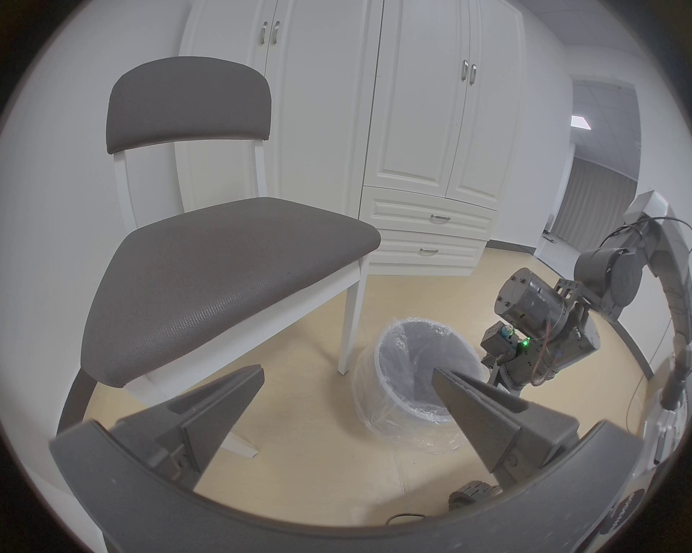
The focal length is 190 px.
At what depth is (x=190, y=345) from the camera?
0.344 ft

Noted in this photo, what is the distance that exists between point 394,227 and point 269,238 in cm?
71.6

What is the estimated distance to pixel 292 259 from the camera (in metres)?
0.183

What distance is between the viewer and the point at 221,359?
15.8 centimetres

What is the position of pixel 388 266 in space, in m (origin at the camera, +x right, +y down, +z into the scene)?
(0.228, -0.062, 0.972)

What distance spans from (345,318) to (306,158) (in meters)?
0.605

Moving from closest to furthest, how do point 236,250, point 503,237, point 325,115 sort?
point 236,250, point 325,115, point 503,237

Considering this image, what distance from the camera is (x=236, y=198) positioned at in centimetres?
66.9

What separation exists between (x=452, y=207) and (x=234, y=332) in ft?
3.186

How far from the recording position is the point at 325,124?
56.2 centimetres

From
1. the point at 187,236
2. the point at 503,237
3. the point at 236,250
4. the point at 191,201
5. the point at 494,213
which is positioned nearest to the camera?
the point at 236,250

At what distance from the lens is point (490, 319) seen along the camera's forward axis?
30.03 inches

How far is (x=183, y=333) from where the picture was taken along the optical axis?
101 mm

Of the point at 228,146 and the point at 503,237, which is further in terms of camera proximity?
the point at 503,237

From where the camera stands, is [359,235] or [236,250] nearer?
[236,250]

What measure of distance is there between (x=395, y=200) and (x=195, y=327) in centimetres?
81.3

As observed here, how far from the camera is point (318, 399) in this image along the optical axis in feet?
1.476

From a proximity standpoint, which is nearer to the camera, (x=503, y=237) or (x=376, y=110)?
(x=376, y=110)

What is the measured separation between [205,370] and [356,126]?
803 mm

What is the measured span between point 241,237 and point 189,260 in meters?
0.073

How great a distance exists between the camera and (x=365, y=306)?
2.589 feet

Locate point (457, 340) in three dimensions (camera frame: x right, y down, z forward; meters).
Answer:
(0.252, 0.140, 0.369)

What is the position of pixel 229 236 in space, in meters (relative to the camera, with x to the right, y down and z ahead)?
(-0.152, -0.055, 0.219)
